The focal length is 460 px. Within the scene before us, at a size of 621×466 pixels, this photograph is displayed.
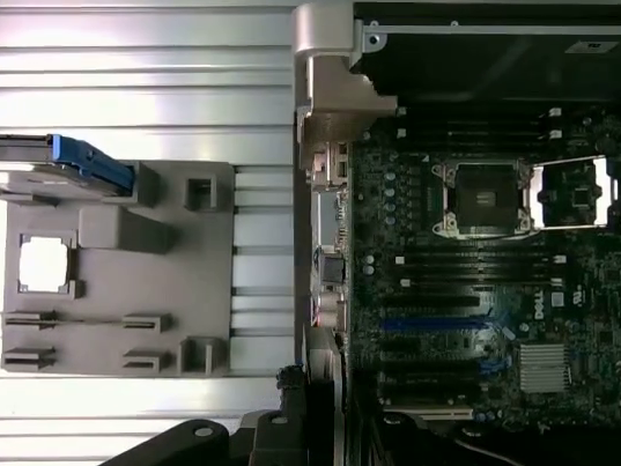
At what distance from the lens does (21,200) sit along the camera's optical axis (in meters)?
0.402

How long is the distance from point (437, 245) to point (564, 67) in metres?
0.175

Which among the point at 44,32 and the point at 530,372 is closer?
the point at 530,372

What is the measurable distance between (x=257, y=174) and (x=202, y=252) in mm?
93

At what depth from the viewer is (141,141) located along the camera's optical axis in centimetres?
44.8

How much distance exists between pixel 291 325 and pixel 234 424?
109mm

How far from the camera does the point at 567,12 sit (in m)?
0.289

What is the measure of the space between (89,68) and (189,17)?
111 mm

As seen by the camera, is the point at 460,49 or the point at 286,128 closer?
the point at 460,49

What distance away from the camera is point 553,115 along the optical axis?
42.3 cm

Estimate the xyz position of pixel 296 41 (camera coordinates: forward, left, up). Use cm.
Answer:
(29.0, 0.9, 12.0)

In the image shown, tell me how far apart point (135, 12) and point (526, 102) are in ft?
1.284

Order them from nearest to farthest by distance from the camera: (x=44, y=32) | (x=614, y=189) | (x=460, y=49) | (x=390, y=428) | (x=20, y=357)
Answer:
(x=390, y=428)
(x=460, y=49)
(x=614, y=189)
(x=20, y=357)
(x=44, y=32)

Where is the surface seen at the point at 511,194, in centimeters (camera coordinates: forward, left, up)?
(43.1, -18.9, 3.6)

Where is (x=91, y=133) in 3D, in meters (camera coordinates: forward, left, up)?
(0.448, 0.216, 0.098)

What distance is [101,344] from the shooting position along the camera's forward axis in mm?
425

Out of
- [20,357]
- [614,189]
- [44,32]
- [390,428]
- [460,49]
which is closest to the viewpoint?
[390,428]

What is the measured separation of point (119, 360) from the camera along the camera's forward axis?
1.378 feet

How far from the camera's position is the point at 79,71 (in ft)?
1.485

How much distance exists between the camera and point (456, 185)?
431 mm

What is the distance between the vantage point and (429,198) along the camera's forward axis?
0.430 metres

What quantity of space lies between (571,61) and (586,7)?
2.69 inches

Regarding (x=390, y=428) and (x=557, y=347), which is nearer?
(x=390, y=428)
